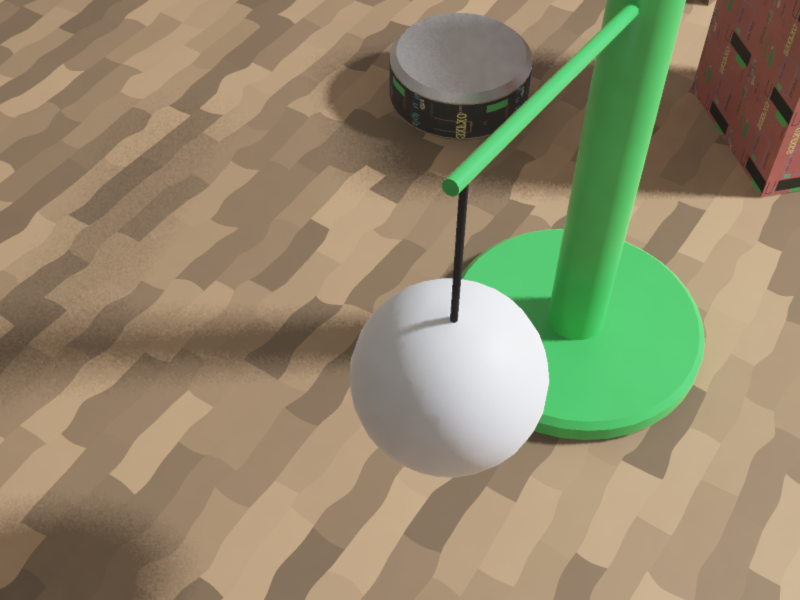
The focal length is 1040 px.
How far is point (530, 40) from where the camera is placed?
26.67 inches

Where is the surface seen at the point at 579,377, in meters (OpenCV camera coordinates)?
(0.085, 0.037, 0.489)

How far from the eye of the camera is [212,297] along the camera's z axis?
0.54 m

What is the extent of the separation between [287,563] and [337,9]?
0.40m

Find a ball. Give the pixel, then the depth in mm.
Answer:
(449, 378), 316 mm

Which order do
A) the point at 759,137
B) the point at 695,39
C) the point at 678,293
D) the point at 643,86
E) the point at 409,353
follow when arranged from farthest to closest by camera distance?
the point at 695,39
the point at 759,137
the point at 678,293
the point at 643,86
the point at 409,353

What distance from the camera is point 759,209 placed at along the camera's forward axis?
580 millimetres

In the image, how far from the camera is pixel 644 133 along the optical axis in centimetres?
40.5

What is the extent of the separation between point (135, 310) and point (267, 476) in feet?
0.40

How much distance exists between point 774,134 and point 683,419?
6.89 inches

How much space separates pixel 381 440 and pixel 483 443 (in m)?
0.03

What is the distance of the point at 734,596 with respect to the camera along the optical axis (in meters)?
0.44

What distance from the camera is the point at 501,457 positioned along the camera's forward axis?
1.096ft

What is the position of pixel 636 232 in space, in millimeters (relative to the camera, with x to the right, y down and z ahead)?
(130, -37, 569)

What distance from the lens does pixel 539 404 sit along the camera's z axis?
0.34 meters

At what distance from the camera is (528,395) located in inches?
12.88

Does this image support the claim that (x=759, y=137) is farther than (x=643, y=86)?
Yes

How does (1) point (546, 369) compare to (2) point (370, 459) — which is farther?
(2) point (370, 459)
